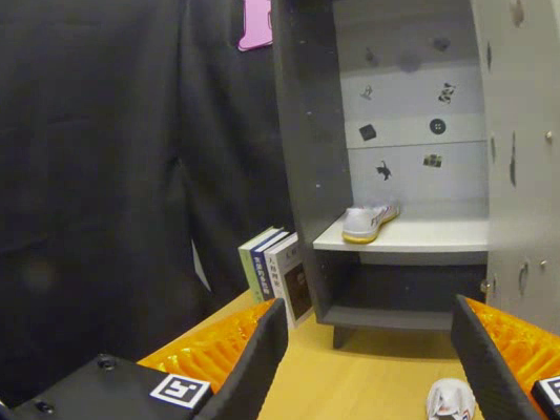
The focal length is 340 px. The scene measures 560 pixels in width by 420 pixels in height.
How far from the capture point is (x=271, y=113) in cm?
103.6

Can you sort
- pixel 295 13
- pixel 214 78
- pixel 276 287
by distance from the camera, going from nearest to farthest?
pixel 295 13 → pixel 276 287 → pixel 214 78

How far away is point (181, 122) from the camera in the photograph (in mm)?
1177

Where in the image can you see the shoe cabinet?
(388, 123)

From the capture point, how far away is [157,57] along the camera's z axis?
106.7 centimetres

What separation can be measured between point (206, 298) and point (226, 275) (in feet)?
0.530

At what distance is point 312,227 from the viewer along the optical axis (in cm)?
65.5

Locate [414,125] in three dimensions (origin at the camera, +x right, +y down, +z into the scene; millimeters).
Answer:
(302, -221, 720)

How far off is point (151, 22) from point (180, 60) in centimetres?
21.1

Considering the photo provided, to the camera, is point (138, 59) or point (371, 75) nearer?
point (371, 75)

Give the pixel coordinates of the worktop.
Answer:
[346, 406]

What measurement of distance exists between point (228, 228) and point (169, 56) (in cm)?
74.4

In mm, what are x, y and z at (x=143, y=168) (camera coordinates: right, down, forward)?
(-479, -144, 1119)

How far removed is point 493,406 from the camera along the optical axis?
7.9 centimetres

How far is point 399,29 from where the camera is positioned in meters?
0.656

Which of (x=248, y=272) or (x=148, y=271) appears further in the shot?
(x=148, y=271)

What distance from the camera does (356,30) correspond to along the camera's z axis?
70.7 cm

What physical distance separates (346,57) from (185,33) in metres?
0.698

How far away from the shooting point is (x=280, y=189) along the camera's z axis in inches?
43.72
